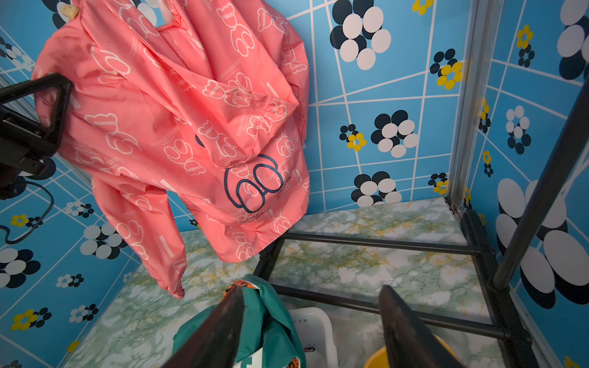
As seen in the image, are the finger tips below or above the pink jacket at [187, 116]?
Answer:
below
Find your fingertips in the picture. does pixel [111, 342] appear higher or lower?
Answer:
lower
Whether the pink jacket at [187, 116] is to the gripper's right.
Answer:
no
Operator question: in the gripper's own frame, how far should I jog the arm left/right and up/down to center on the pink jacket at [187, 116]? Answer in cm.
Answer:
left: 18.6; up: 3.0
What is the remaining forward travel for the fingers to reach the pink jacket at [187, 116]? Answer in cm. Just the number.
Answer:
25.2
